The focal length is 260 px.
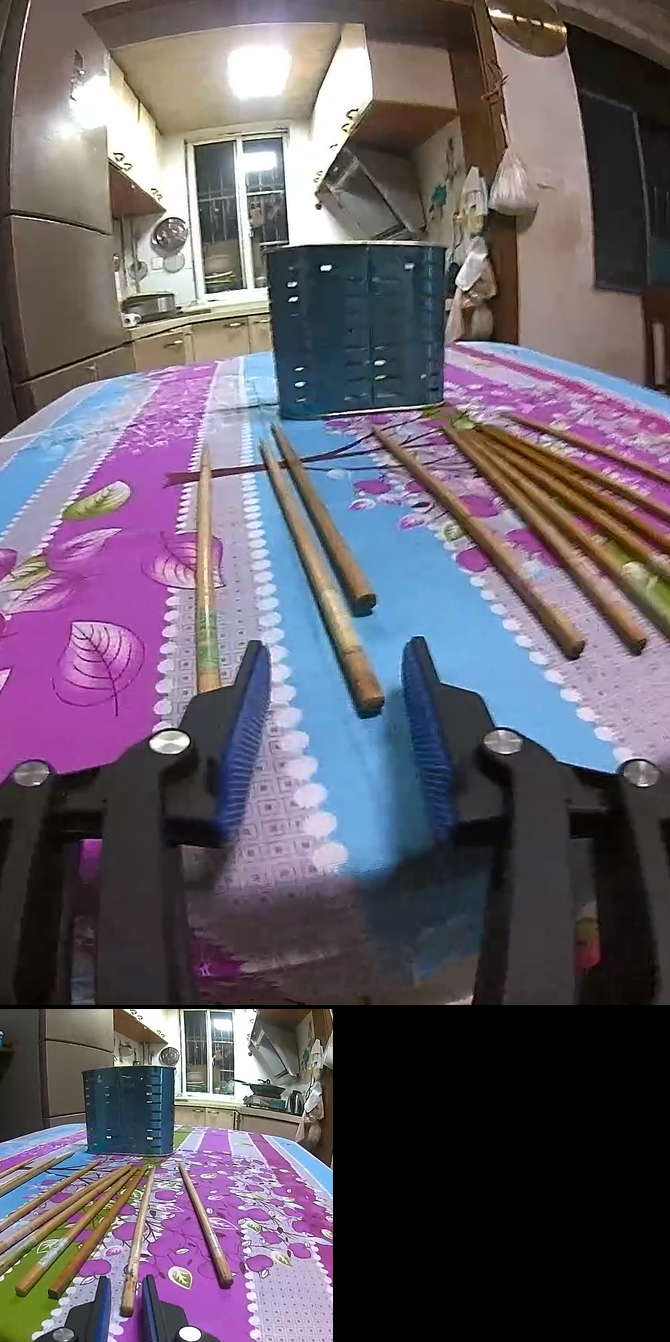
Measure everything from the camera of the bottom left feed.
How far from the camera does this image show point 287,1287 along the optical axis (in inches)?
5.14

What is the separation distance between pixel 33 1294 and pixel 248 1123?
175.4 cm

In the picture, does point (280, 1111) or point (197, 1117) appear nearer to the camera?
point (280, 1111)

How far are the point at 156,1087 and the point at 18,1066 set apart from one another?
3.138 ft

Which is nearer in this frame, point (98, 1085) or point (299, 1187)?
point (299, 1187)

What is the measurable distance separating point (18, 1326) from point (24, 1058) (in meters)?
1.19

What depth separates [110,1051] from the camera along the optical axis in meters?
1.36

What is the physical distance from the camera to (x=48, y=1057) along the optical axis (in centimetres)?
92.6

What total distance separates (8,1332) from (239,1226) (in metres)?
0.17

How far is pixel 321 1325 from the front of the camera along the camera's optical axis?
0.10m

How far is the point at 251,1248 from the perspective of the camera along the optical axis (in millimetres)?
169

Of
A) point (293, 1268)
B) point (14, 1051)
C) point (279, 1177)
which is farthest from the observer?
point (14, 1051)

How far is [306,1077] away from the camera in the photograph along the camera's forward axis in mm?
1798

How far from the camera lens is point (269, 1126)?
1658 millimetres

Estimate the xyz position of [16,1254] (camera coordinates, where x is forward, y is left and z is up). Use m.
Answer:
(0.140, 0.095, -0.048)

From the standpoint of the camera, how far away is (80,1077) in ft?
3.72

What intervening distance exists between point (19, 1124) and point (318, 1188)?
1165 millimetres

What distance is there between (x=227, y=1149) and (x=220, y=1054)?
3.52 m

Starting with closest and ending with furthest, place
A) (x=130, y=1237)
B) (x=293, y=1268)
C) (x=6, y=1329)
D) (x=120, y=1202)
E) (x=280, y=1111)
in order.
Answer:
(x=6, y=1329) < (x=293, y=1268) < (x=130, y=1237) < (x=120, y=1202) < (x=280, y=1111)

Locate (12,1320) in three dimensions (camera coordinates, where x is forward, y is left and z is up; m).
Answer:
(0.094, 0.072, -0.067)

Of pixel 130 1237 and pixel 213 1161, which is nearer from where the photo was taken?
pixel 130 1237

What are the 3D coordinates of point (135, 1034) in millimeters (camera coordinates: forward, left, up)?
(2837, 308, 1745)

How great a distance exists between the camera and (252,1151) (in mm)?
486
